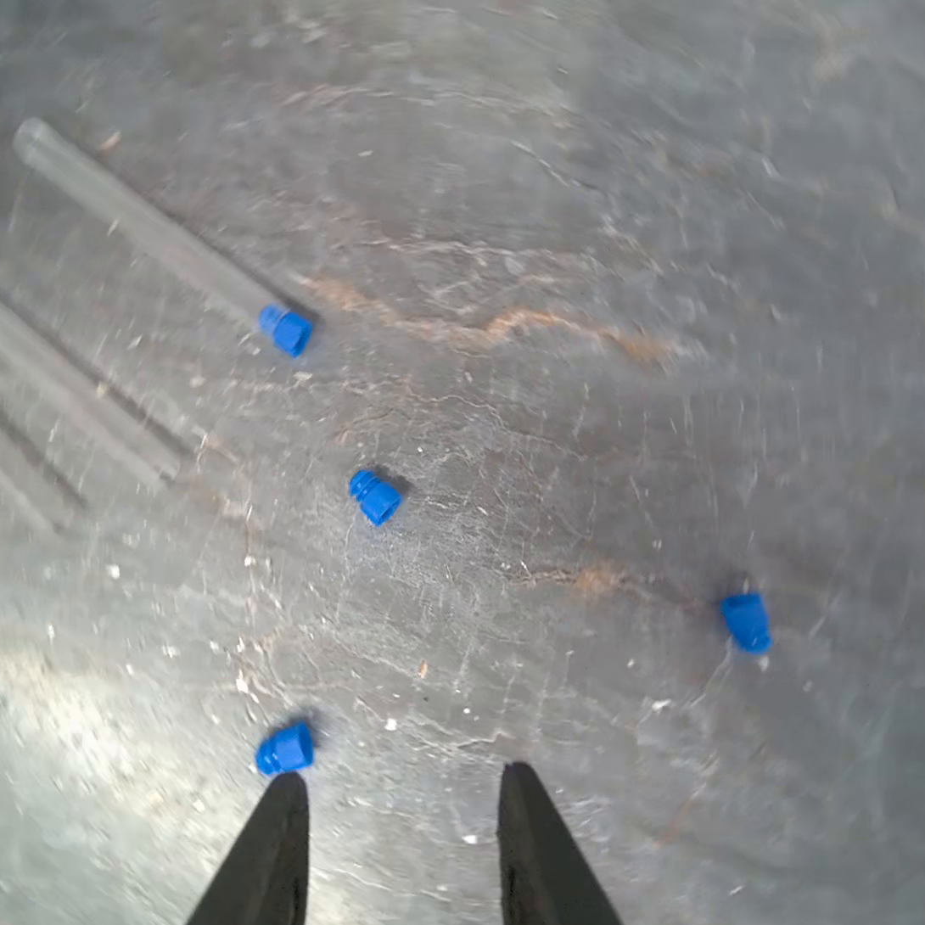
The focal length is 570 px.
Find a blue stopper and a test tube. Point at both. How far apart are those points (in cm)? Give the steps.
Blue stopper: pixel (376, 496), depth ≈ 23.9 cm
Test tube: pixel (47, 154), depth ≈ 26.4 cm
Difference in the image plane ≈ 21.2 cm
Depth difference = 26.4 - 23.9 = 2.5 cm
Distance = √(difference in the image plane² + depth difference²) = √(21.2² + 2.5²) = 21.3 cm
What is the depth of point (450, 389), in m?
0.256
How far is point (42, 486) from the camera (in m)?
0.246
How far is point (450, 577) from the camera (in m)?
0.246
